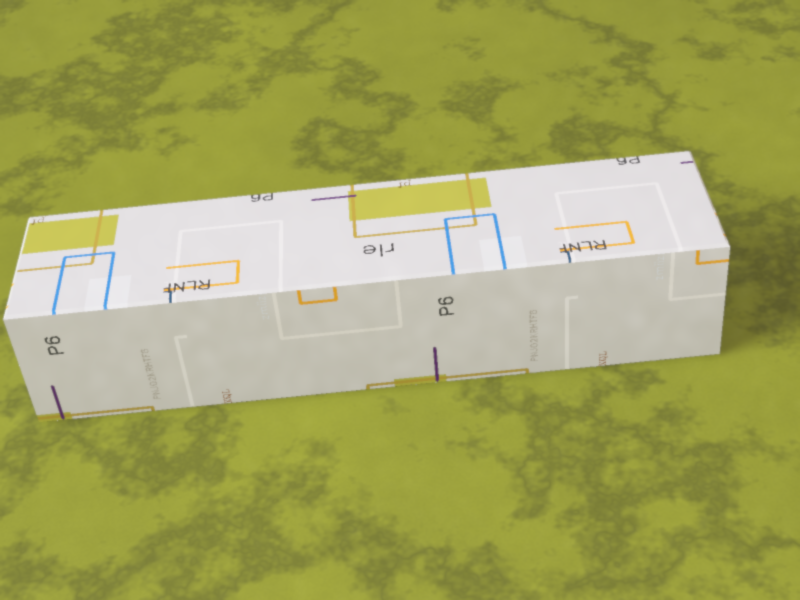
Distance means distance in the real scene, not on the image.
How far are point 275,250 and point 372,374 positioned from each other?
44 mm

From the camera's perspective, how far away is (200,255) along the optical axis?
0.366 meters

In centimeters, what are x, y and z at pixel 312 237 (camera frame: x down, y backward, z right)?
(-1.7, -36.9, -2.4)

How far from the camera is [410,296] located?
0.357 meters

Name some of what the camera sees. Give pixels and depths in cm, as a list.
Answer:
- box [368,286]: 35.4 cm

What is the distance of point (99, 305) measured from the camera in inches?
13.91

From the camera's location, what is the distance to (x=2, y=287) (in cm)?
42.7

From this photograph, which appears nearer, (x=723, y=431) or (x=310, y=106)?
(x=723, y=431)

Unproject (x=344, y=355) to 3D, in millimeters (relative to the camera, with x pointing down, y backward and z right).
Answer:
(15, -369, -15)

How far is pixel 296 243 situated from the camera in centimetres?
36.7

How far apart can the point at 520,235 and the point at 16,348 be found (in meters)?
0.138

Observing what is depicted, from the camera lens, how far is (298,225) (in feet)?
1.226

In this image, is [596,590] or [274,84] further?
[274,84]

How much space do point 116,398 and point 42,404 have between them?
20mm

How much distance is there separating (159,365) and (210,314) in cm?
2.3

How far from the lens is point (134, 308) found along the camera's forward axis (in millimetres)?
353

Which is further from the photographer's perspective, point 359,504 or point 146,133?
point 146,133

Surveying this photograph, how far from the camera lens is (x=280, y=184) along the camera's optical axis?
459mm
